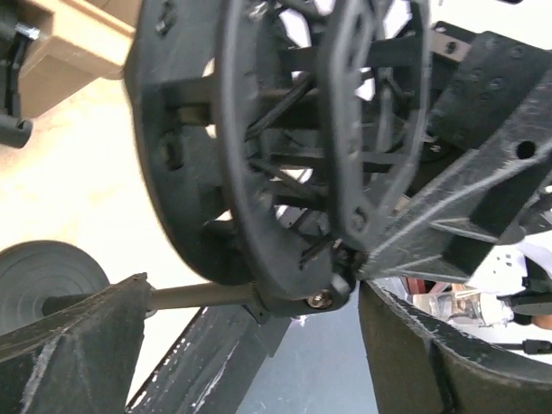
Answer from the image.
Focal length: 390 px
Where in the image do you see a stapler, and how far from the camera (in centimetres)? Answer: Not in this picture.
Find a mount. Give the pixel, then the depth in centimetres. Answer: 284,136, 8.5cm
